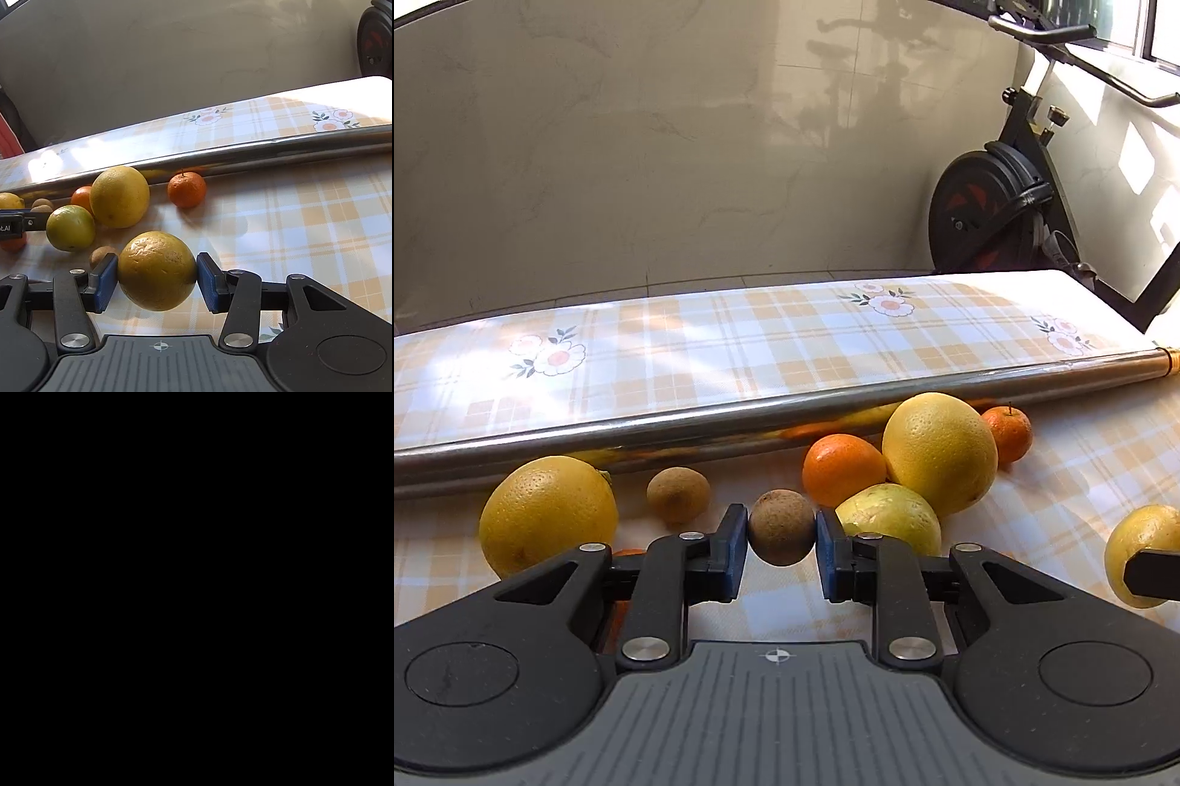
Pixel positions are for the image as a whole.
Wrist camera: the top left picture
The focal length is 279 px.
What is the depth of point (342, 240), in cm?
17.2
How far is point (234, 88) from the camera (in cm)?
129.0
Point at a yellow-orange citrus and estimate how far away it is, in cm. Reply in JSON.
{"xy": [156, 271], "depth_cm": 12.1}
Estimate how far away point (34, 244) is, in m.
0.300
